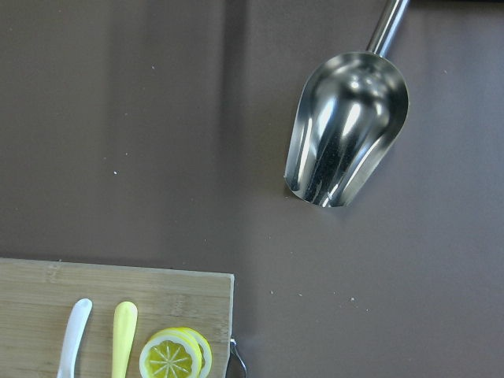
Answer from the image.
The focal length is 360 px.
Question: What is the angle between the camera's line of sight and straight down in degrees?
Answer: approximately 5 degrees

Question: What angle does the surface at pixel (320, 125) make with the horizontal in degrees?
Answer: approximately 15 degrees

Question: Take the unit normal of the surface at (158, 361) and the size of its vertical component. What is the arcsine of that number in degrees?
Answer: approximately 87 degrees

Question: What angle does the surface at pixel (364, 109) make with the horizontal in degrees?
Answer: approximately 11 degrees

